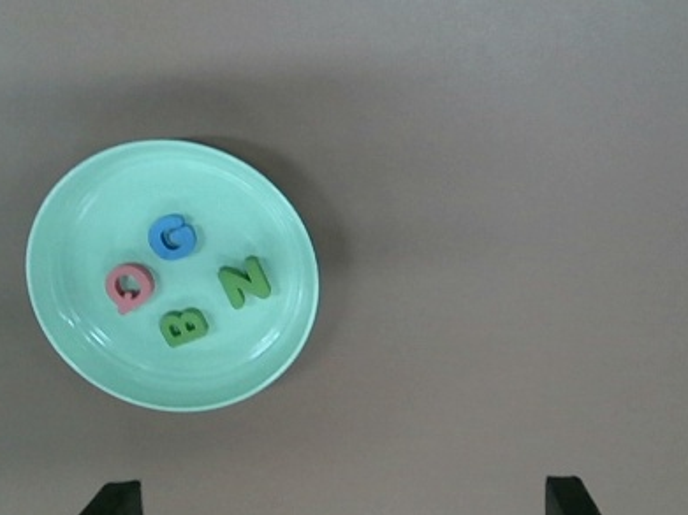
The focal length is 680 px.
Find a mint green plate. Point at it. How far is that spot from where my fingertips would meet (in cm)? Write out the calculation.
Where the fingertips would meet: pixel (344, 489), depth: about 16.4 cm
Mint green plate: pixel (97, 213), depth: about 47.1 cm
Forward = object depth - fingertip depth = 47.1 - 16.4 = 30.7 cm
Right of the fingertips: about -19.2 cm
Down from the fingertips: about -7.9 cm
Distance = sqrt(forward^2 + right^2 + down^2) = sqrt(30.7^2 + (-19.2)^2 + (-7.9)^2) = 37.1 cm
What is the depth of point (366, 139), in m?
0.468
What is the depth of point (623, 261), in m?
0.499
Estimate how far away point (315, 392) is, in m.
0.522
